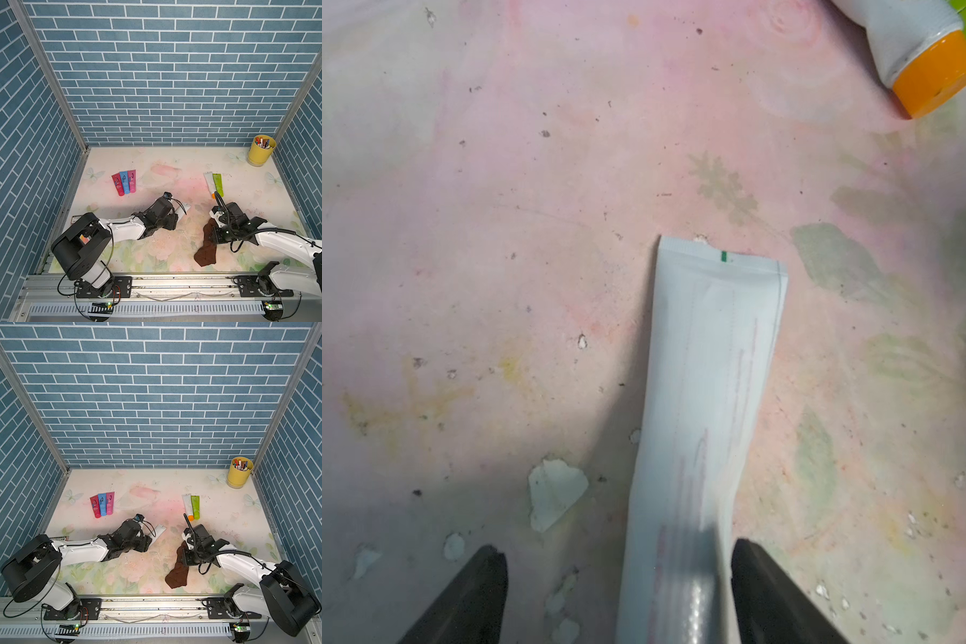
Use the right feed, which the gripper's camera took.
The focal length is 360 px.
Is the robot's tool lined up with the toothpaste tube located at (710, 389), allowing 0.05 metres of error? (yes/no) Yes.
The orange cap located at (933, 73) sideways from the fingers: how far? Right by 0.145 metres.
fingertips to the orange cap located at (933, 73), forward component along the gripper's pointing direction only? 0.138 metres.
